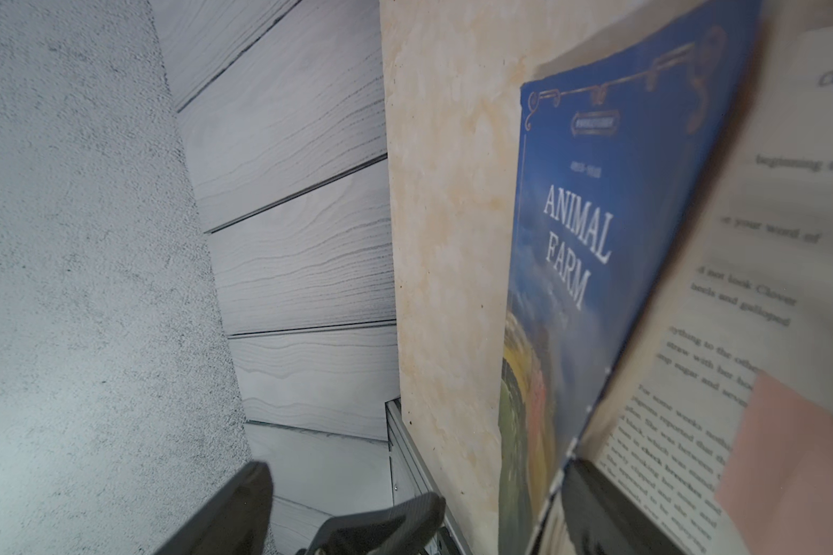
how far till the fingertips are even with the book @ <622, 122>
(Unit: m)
Around 0.09 meters forward.
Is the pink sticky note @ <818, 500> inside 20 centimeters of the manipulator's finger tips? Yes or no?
yes
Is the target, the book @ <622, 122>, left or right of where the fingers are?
I'd say right.
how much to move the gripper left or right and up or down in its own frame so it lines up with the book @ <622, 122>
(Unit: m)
Move the gripper 0.08 meters right and 0.07 meters up.
